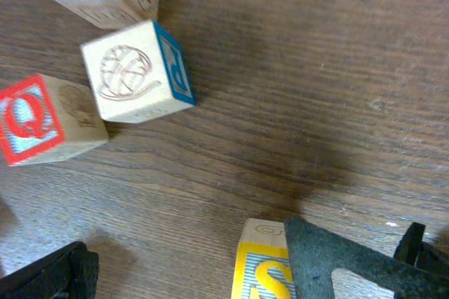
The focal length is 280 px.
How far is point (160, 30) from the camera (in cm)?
11.0
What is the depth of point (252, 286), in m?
0.106
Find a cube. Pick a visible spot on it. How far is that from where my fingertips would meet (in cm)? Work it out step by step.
Where the fingertips would meet: at (231, 259), depth ≈ 9.5 cm
Cube: at (134, 59), depth ≈ 10.6 cm
Ahead = object depth − fingertip depth = 10.6 − 9.5 = 1.1 cm
Right of the fingertips ≈ -3.6 cm
Down from the fingertips ≈ -7.1 cm
Total distance = √(ahead² + right² + down²) = √(1.1² + (-3.6)² + (-7.1)²) = 8.0 cm
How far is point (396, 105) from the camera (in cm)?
12.4
